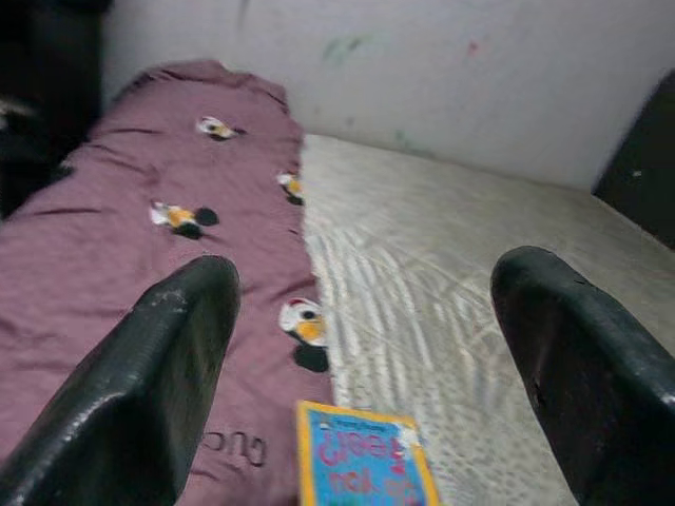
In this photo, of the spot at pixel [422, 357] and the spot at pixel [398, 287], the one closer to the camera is the spot at pixel [422, 357].
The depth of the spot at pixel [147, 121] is one hundred three centimetres.
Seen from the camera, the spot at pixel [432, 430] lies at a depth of fifty-five centimetres.
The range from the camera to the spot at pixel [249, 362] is fifty-four centimetres.
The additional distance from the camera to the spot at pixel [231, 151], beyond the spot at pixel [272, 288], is forty centimetres.
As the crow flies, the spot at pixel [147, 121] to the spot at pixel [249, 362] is seventy-six centimetres.
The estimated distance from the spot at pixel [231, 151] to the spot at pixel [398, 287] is fifty-five centimetres.
